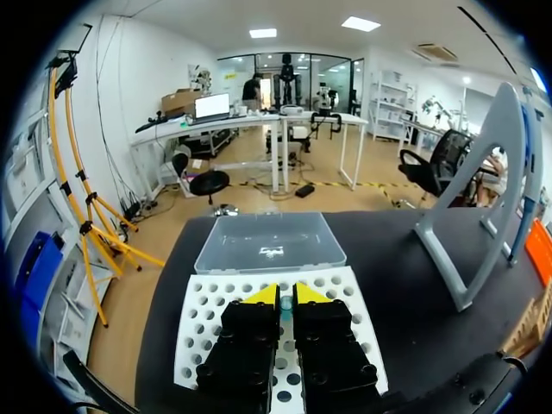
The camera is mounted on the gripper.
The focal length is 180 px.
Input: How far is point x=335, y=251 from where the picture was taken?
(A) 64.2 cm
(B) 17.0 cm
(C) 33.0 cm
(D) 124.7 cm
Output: B
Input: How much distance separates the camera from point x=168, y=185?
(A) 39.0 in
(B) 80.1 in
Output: B
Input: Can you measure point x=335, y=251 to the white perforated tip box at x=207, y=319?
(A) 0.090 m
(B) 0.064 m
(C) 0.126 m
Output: C
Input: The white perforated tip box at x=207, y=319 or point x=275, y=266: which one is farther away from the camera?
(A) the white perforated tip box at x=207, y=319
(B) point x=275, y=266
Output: B
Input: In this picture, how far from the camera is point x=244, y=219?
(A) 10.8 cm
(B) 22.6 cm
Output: B
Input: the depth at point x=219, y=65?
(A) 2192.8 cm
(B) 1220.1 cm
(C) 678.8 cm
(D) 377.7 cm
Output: D
